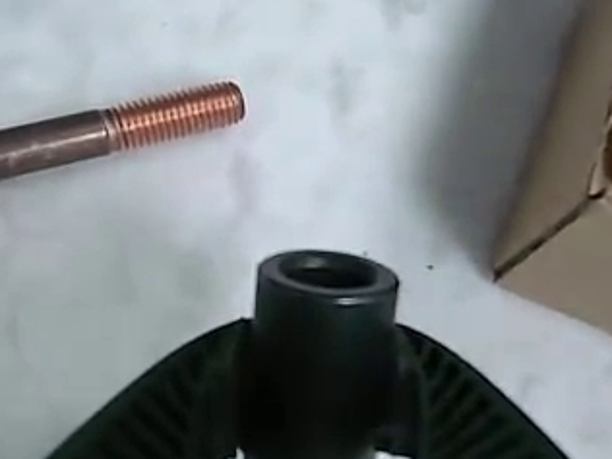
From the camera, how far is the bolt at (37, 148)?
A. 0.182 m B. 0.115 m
A.
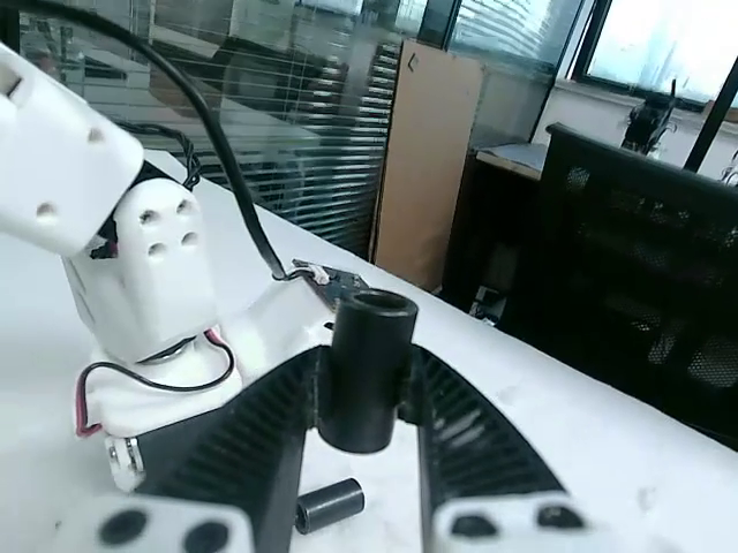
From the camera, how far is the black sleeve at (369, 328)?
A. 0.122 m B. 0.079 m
A.
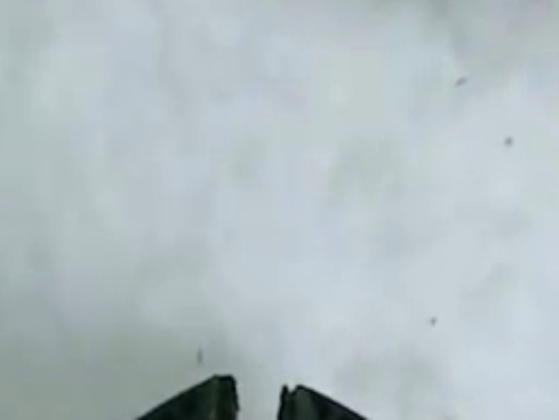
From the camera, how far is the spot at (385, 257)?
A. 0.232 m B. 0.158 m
B.
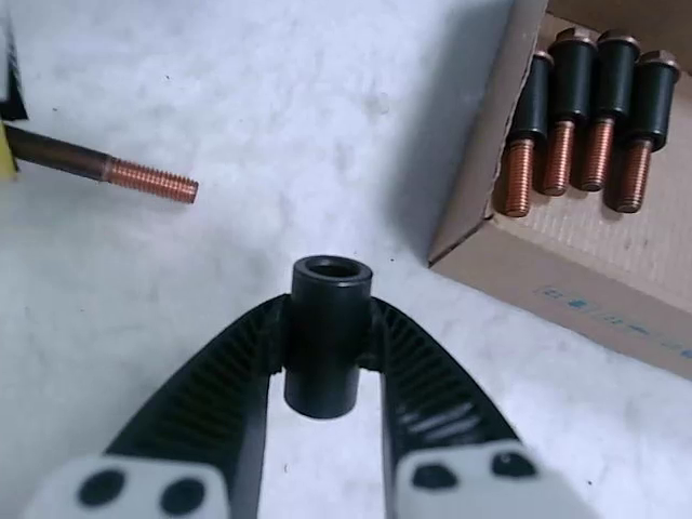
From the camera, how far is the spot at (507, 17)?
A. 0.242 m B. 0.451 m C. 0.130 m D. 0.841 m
A.
